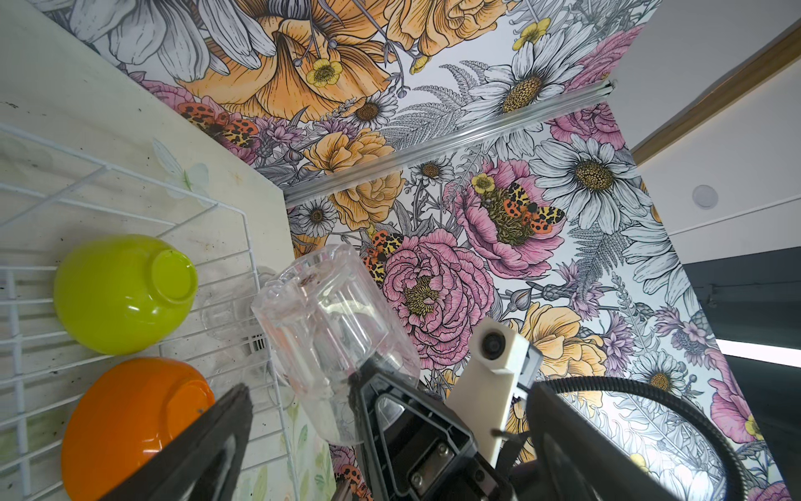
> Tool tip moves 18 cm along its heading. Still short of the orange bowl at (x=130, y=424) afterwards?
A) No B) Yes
A
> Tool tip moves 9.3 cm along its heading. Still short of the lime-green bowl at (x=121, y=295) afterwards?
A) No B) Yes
B
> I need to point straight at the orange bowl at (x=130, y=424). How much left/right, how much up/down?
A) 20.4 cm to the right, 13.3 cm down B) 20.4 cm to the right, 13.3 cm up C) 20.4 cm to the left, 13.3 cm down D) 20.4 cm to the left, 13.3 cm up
C
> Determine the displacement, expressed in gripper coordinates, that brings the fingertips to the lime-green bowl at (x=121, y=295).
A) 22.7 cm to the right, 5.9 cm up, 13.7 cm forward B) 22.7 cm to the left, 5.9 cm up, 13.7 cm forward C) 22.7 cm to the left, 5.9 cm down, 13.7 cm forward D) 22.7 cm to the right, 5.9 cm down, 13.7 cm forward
C
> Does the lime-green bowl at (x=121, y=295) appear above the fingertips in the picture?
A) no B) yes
B
